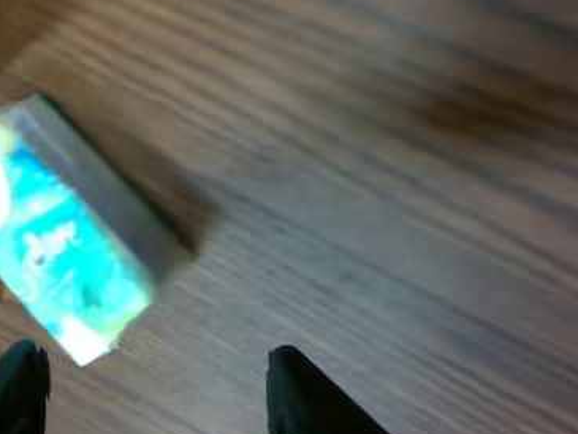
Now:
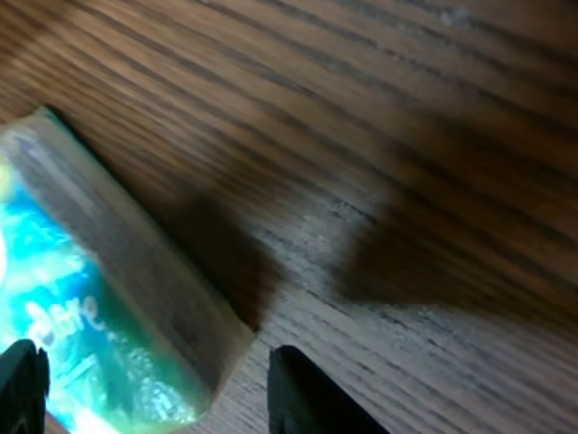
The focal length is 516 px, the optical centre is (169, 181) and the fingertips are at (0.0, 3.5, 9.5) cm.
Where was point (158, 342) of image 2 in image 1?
[120, 248]
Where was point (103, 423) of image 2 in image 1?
[81, 323]
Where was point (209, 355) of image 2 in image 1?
[157, 261]
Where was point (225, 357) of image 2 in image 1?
[170, 266]
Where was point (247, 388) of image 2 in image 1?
[189, 303]
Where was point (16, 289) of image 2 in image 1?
[17, 223]
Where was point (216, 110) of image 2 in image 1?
[158, 89]
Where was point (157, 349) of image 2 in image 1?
[119, 253]
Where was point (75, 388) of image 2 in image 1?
[60, 298]
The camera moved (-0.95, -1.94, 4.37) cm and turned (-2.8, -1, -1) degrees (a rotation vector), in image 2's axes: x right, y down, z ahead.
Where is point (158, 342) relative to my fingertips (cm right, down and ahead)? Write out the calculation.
Same point in image 1: (120, 248)
Lens distortion: small
With the camera's turn undone = (120, 248) rotated by (2.8, 1, 1) degrees = (128, 222)
Parallax in y = 222 - 342 = -120 px
Pixels from centre = 222 - 181 = 41 px
Depth = (focal length × move down - pixels from centre × move ahead) / parallax = (516 × (-1.94) - 41 × 4.37) / (-120) = (-1001.04 - 179.17) / (-120) = -1180.21 / (-120) = 9.8 cm
Right of the camera = (x - centre x) × depth / focal length = (158 - 169) × 9.8 / 516 = -0.2 cm
Down from the camera = (y - centre y) × depth / focal length = (342 - 181) × 9.8 / 516 = 3.1 cm
Offset = (right, down, depth) - fingertips = (-0.2, 3.1, 9.8) - (0.0, 3.5, 9.5) = (-0.2, -0.4, 0.3) cm
Between the fingers? yes
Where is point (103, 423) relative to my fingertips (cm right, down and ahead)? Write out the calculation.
Same point in image 1: (81, 323)
Lens distortion: small
With the camera's turn undone = (81, 323) rotated by (2.8, 1, 1) degrees = (89, 294)
Parallax in y = 294 - 423 = -129 px
Pixels from centre = 294 - 181 = 113 px
Depth = (focal length × move down - pixels from centre × move ahead) / parallax = (516 × (-1.94) - 113 × 4.37) / (-129) = (-1001.04 - 493.81) / (-129) = -1494.85 / (-129) = 11.6 cm
Right of the camera = (x - centre x) × depth / focal length = (103 - 169) × 11.6 / 516 = -1.5 cm
Down from the camera = (y - centre y) × depth / focal length = (423 - 181) × 11.6 / 516 = 5.4 cm
Offset = (right, down, depth) - fingertips = (-1.5, 5.4, 11.6) - (0.0, 3.5, 9.5) = (-1.5, 1.9, 2.1) cm
Between the fingers? no
